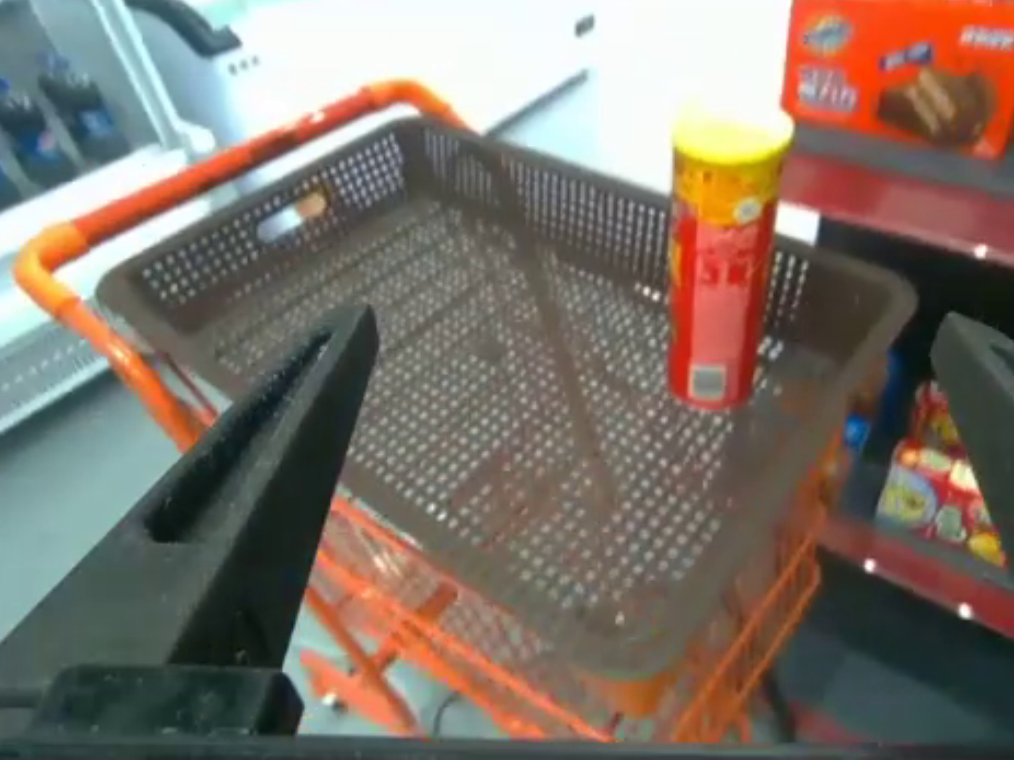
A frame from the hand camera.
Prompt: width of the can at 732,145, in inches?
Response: 2.5 inches

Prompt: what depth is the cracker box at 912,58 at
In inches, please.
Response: 19.6 inches

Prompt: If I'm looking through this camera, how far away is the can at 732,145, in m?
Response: 0.380 metres

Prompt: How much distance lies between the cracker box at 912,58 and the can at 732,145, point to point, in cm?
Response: 21.3 centimetres

